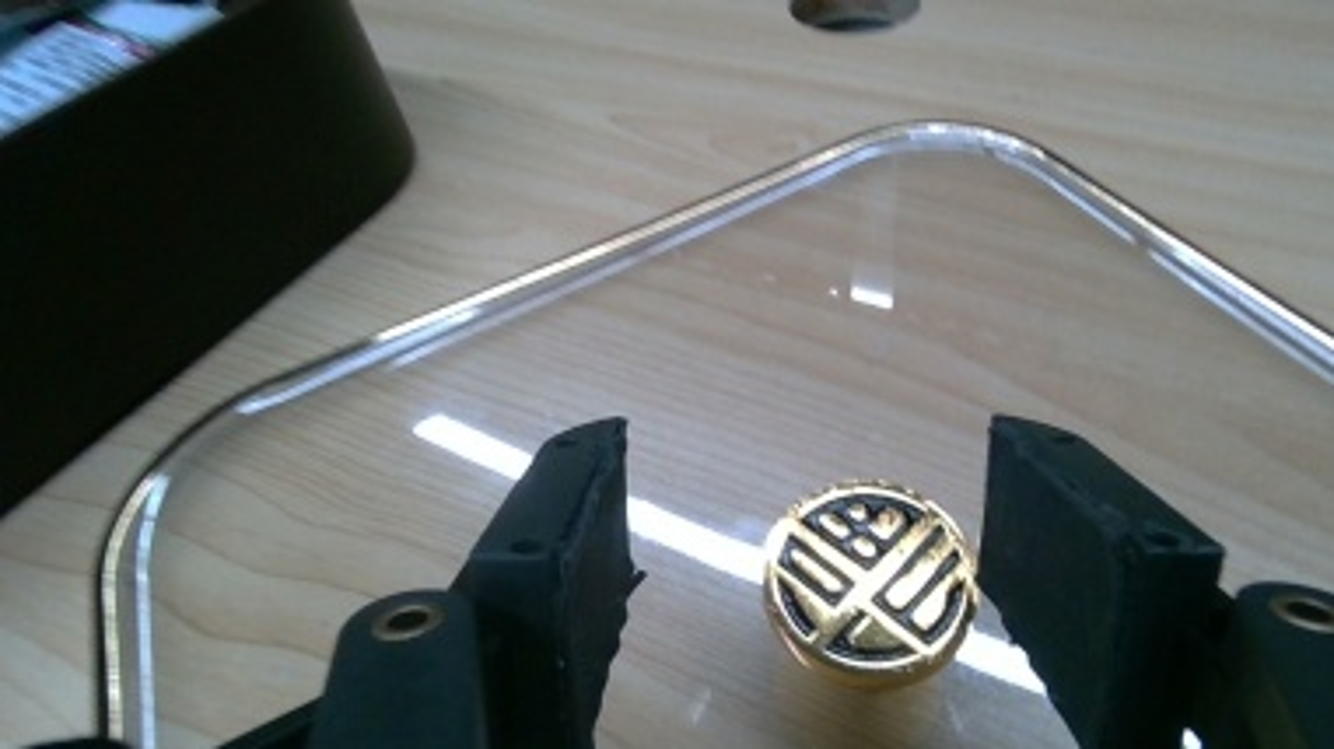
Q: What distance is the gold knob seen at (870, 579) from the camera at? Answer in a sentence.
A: The camera is separated from the gold knob seen at (870, 579) by 4.5 inches.
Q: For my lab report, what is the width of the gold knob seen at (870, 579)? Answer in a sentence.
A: The real width of the gold knob seen at (870, 579) is roughly 1.2 inches.
